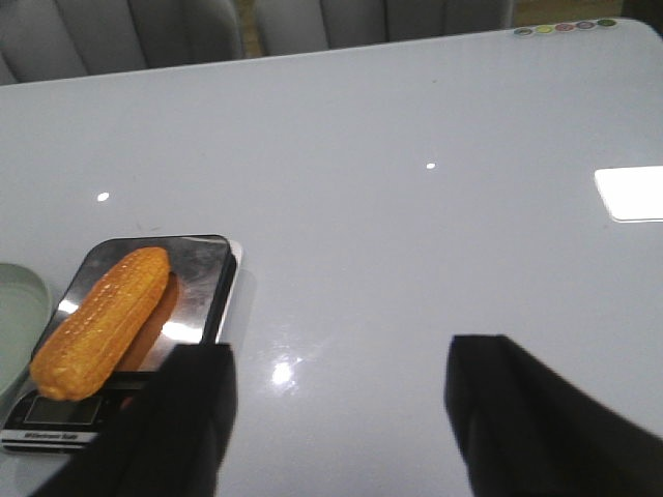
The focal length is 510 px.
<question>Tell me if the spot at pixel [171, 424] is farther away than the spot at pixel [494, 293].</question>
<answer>No.</answer>
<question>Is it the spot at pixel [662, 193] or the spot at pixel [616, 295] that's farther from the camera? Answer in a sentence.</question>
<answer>Checking the spot at pixel [662, 193] against the spot at pixel [616, 295], the farther from the camera turns out to be the spot at pixel [662, 193].</answer>
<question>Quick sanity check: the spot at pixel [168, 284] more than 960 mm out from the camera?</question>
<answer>No.</answer>
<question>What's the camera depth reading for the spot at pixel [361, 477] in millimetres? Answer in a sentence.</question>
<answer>The spot at pixel [361, 477] is at a depth of 334 mm.</answer>
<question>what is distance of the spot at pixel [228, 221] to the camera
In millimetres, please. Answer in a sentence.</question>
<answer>From where the picture was taken, the spot at pixel [228, 221] is about 539 mm away.</answer>
